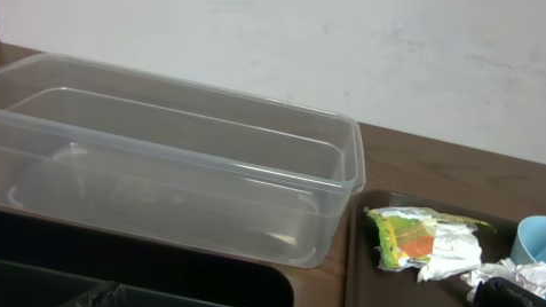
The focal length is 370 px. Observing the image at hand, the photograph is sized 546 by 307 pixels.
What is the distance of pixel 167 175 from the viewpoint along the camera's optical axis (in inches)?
11.14

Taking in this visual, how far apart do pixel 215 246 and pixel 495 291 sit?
0.262 metres

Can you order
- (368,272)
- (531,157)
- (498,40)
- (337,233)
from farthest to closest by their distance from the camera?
(531,157), (498,40), (337,233), (368,272)

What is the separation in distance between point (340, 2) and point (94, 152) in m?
0.408

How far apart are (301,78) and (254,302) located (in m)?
0.410

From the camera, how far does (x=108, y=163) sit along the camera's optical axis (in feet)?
0.945

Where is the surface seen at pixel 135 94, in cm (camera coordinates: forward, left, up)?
(39.6, 14.0, 6.0)

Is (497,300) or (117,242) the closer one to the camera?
(497,300)

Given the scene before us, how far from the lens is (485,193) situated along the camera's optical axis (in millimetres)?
485

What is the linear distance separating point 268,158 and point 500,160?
41.3 centimetres

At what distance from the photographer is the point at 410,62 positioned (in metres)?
0.562

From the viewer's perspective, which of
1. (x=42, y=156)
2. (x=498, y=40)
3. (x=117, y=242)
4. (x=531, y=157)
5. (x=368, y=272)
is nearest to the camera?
(x=117, y=242)

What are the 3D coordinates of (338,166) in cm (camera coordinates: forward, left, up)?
(36.8, -6.6, -1.3)

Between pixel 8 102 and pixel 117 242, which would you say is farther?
pixel 8 102

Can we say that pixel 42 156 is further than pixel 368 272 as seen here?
No

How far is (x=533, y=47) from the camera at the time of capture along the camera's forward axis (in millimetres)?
519

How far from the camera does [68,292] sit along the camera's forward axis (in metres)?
0.269

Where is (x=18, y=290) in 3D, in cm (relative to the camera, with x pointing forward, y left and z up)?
(26.5, 17.5, -9.5)

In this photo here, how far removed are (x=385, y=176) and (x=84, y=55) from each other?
20.96 inches

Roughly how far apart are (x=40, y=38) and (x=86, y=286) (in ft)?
1.764

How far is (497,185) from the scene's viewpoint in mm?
508

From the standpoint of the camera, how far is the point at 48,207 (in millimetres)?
330

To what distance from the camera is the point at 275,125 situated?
1.256 feet
